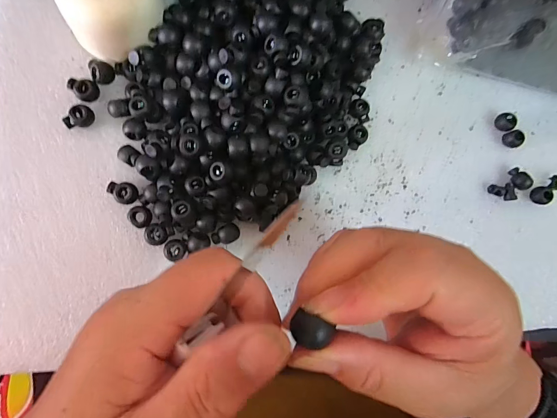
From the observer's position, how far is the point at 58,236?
0.229 meters

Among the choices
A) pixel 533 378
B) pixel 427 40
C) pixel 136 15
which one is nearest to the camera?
pixel 533 378

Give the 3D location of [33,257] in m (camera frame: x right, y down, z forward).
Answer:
(-0.164, 0.032, 0.225)

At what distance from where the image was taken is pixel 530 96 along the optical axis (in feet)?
1.012

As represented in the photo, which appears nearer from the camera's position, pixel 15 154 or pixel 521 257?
pixel 15 154

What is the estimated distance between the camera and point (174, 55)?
231 mm

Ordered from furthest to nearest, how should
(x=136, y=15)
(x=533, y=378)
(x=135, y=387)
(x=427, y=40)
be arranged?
1. (x=427, y=40)
2. (x=136, y=15)
3. (x=533, y=378)
4. (x=135, y=387)

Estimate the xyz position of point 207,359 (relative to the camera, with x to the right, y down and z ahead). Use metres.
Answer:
(-0.022, 0.047, 0.107)

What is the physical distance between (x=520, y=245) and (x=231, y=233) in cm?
24.7

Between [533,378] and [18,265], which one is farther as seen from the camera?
[18,265]

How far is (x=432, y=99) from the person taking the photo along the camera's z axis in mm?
289

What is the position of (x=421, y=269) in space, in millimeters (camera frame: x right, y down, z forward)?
(46, 20, 113)

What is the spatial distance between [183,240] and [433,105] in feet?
0.753

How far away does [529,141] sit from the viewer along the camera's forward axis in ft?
0.987

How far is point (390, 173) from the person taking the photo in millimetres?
277

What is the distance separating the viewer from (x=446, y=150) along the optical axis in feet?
0.945

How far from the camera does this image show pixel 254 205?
0.759ft

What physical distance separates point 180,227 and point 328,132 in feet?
0.414

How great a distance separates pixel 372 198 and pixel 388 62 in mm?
114

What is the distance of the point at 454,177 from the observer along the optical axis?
0.287m

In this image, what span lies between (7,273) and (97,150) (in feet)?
0.328

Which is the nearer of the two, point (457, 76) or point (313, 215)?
point (313, 215)

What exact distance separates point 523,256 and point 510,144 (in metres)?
0.096
